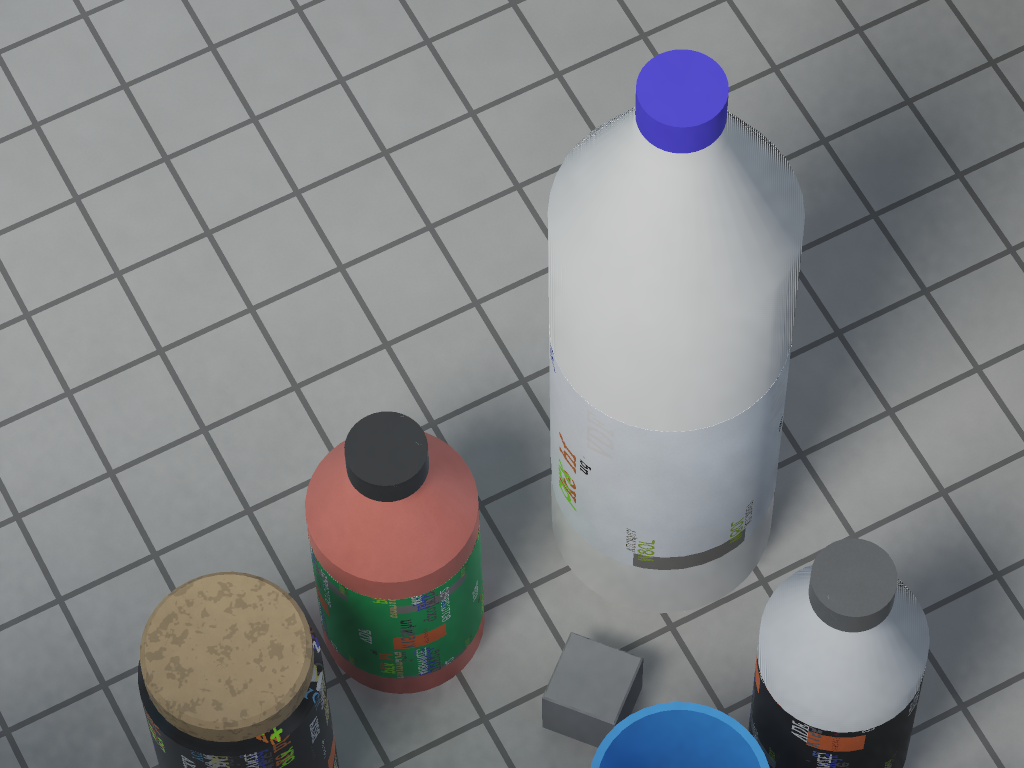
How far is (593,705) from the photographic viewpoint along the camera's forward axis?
135.4 cm

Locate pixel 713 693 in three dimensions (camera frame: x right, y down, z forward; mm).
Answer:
(78, 120, 1388)

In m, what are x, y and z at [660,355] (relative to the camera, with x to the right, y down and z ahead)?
(0.051, -0.010, 1.219)

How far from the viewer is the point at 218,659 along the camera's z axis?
4.100ft

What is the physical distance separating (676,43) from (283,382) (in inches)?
9.12

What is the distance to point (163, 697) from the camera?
124.3 centimetres

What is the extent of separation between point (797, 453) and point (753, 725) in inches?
5.79

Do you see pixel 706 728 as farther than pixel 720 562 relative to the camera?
No

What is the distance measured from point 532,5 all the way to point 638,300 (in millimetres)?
372

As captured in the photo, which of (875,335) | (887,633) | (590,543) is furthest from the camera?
(875,335)

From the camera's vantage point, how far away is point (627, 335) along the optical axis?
1.213 m

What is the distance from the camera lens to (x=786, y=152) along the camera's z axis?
1.504 m

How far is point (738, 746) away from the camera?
1273 millimetres

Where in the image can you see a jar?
(234, 678)

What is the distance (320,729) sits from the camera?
1287 millimetres

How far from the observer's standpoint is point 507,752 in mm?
1378

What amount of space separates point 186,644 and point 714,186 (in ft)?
0.827

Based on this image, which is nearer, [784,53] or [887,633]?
[887,633]
